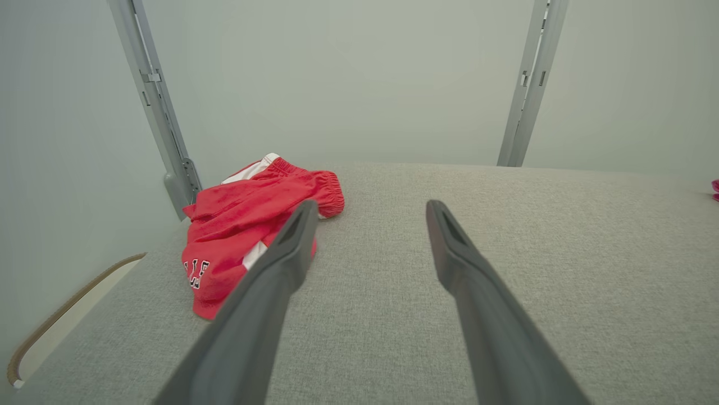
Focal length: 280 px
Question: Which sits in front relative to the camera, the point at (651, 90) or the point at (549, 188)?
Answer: point at (549, 188)

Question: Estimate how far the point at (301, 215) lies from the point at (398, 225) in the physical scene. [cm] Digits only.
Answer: 24.5

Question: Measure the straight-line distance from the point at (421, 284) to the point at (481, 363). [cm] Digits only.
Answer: 19.8

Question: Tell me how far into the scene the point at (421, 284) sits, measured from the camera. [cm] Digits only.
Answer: 25.3

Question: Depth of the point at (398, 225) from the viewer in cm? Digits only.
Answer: 32.9

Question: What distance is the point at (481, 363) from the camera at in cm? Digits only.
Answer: 6.3

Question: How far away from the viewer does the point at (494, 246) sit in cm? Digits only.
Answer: 29.2

